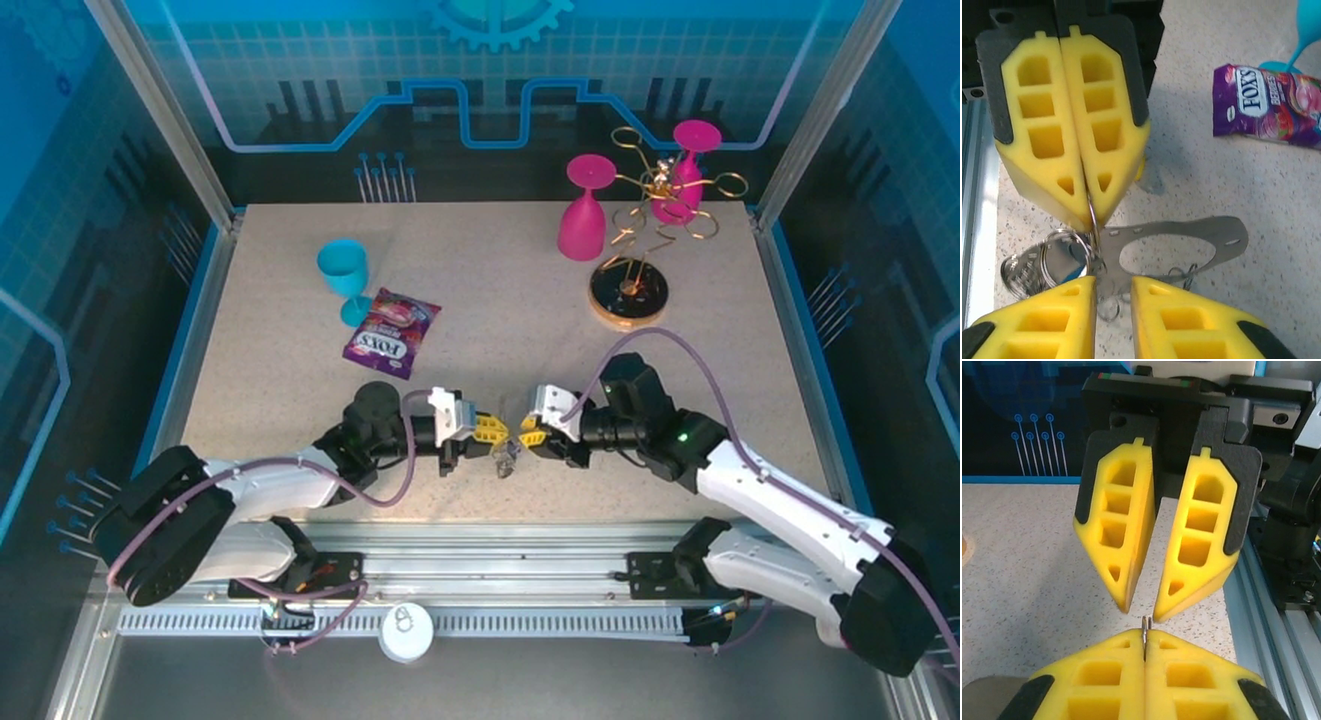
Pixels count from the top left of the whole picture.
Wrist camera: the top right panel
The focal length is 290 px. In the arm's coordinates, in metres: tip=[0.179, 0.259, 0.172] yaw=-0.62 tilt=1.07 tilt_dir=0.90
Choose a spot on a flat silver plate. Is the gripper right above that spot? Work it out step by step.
Flat silver plate: pixel (1183, 239)
Where the gripper would land: (1092, 346)
Error right in the image: about 0.084 m
Error up in the image: about 0.091 m
Image right, in the arm's axes = (cos(yaw), sin(yaw)) = (cos(-0.62), sin(-0.62)) = (0.814, -0.581)
Image up, in the arm's axes = (-sin(yaw), cos(yaw)) = (0.581, 0.814)
Move = error right * image right + error up * image up = 0.084 * (0.814, -0.581) + 0.091 * (0.581, 0.814) = (0.121, 0.025) m
Target = tip + move = (0.179, 0.259) + (0.121, 0.025) = (0.300, 0.284) m
Length of the move = sqrt(0.121^2 + 0.025^2) = 0.124 m
Lined up (within 0.02 m)? 0.124 >= 0.02, so no
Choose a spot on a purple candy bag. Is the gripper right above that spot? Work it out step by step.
Purple candy bag: pixel (1280, 105)
Where the gripper would land: (1092, 346)
Error right in the image: about 0.220 m
Error up in the image: about 0.255 m
Image right, in the arm's axes = (cos(yaw), sin(yaw)) = (cos(-0.62), sin(-0.62)) = (0.814, -0.581)
Image up, in the arm's axes = (-sin(yaw), cos(yaw)) = (0.581, 0.814)
Move = error right * image right + error up * image up = 0.220 * (0.814, -0.581) + 0.255 * (0.581, 0.814) = (0.327, 0.080) m
Target = tip + move = (0.179, 0.259) + (0.327, 0.080) = (0.506, 0.339) m
Length of the move = sqrt(0.327^2 + 0.080^2) = 0.337 m
Lined up (within 0.02 m)? 0.337 >= 0.02, so no
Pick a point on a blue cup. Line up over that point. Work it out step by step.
Blue cup: pixel (1318, 30)
Where the gripper would land: (1092, 346)
Error right in the image: about 0.261 m
Error up in the image: about 0.330 m
Image right, in the arm's axes = (cos(yaw), sin(yaw)) = (cos(-0.62), sin(-0.62)) = (0.814, -0.581)
Image up, in the arm's axes = (-sin(yaw), cos(yaw)) = (0.581, 0.814)
Move = error right * image right + error up * image up = 0.261 * (0.814, -0.581) + 0.330 * (0.581, 0.814) = (0.404, 0.117) m
Target = tip + move = (0.179, 0.259) + (0.404, 0.117) = (0.583, 0.376) m
Length of the move = sqrt(0.404^2 + 0.117^2) = 0.421 m
Lined up to begin with (within 0.02 m)? 0.421 >= 0.02, so no
